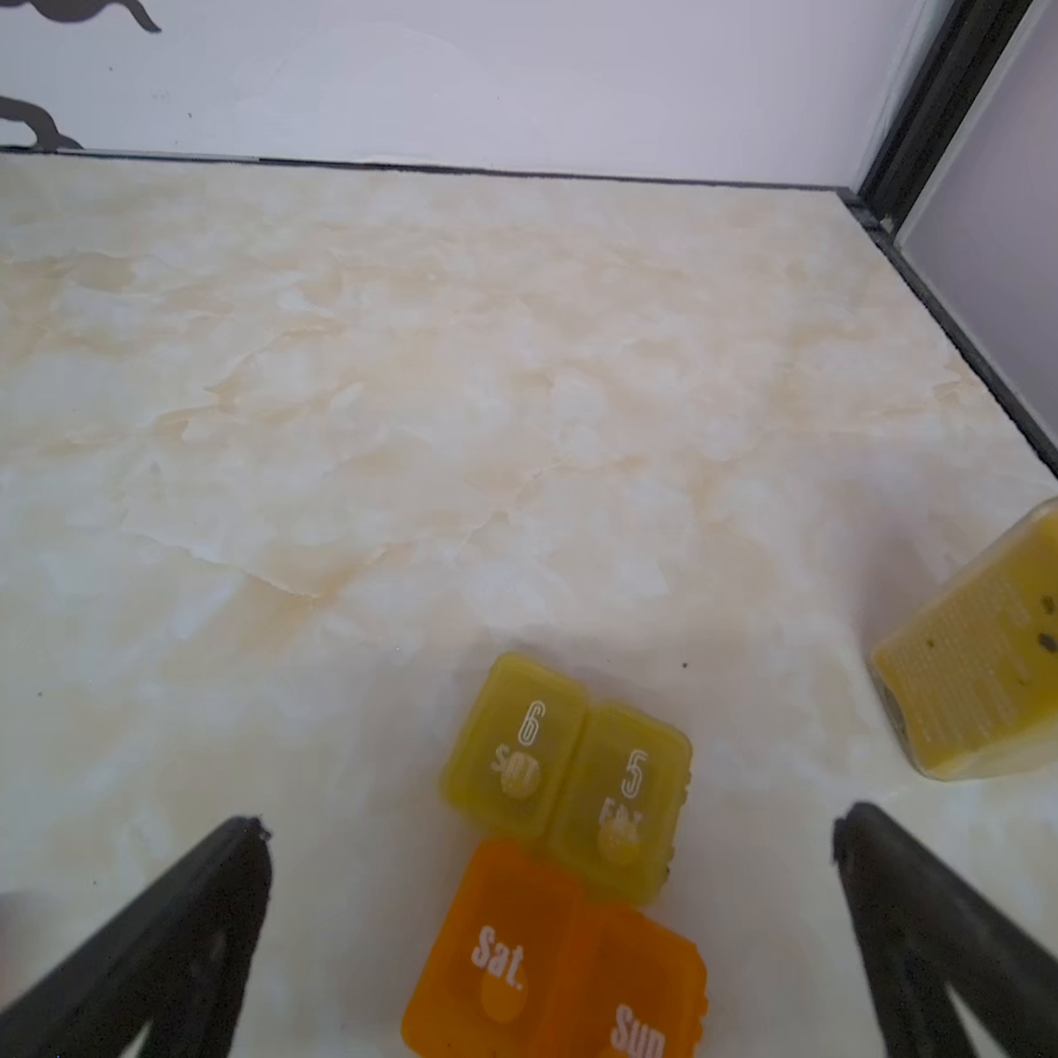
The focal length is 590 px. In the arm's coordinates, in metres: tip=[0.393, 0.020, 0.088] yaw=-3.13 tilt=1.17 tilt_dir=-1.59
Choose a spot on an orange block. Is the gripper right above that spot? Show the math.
Orange block: pixel (552, 971)
Spot straight below the gripper: (536, 919)
Offset right in the picture ≈ 0.004 m
Offset up in the picture ≈ -0.009 m
Picture right, in the arm's axes = (cos(yaw), sin(yaw)) = (cos(-3.13), sin(-3.13)) = (-1.000, -0.012)
Picture up, in the arm's axes = (-sin(yaw), cos(yaw)) = (0.012, -1.000)
Move = offset right × picture right + offset up × picture up = 0.004 × (-1.000, -0.012) + (-0.009) × (0.012, -1.000) = (-0.004, 0.009) m
New position = tip + move = (0.393, 0.020) + (-0.004, 0.009) = (0.389, 0.029) m
Distance to move = √((-0.004)² + 0.009²) = 0.010 m
Lined up (within 0.02 m)? 0.010 < 0.02, so yes
